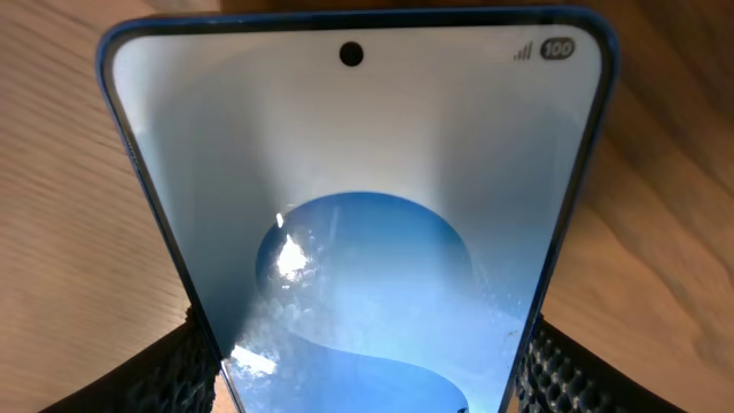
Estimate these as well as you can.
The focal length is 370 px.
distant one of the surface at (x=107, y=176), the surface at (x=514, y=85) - the surface at (x=107, y=176)
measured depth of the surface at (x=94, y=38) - 78 mm
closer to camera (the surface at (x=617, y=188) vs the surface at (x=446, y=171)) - the surface at (x=446, y=171)
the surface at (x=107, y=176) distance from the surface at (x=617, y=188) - 134 mm
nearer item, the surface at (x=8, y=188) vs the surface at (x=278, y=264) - the surface at (x=278, y=264)
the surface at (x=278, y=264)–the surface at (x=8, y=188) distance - 84 mm
